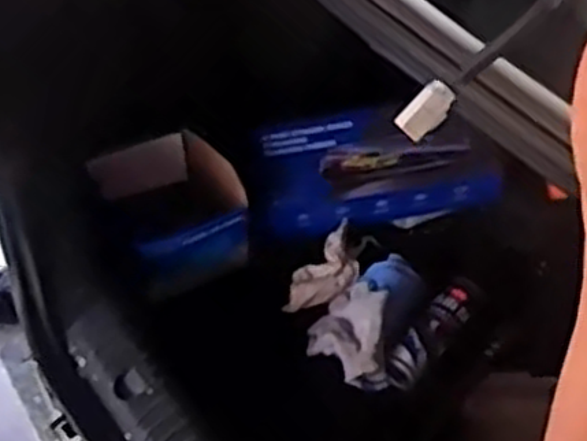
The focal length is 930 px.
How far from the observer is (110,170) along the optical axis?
1215 millimetres

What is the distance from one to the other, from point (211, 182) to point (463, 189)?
339 mm

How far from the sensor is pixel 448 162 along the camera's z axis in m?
1.25

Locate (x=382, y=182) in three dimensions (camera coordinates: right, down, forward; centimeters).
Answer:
(11.8, -5.0, 123.4)

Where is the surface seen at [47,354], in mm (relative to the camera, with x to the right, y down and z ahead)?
(-268, 145, 1014)

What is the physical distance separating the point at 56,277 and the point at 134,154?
0.838ft

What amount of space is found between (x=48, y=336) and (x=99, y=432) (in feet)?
0.39

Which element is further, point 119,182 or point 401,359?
point 119,182

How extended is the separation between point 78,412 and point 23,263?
0.17 meters

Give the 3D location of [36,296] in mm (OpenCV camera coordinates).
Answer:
(-277, 82, 1009)

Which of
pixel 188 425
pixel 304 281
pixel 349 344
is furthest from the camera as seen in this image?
pixel 304 281

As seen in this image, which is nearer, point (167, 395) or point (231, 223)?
point (167, 395)

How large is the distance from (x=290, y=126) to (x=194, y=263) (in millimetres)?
249

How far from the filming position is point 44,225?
3.347 feet

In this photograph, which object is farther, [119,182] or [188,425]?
[119,182]

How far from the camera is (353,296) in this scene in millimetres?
1171

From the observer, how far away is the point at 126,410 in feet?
3.19

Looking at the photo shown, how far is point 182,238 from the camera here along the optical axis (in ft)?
3.74

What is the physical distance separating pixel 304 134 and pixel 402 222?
0.18 meters

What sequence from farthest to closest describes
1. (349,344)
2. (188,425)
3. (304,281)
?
(304,281), (349,344), (188,425)

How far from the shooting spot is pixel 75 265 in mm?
1043

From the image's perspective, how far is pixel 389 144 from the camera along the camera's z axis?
1.26m

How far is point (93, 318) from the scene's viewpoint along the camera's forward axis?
1.05 m
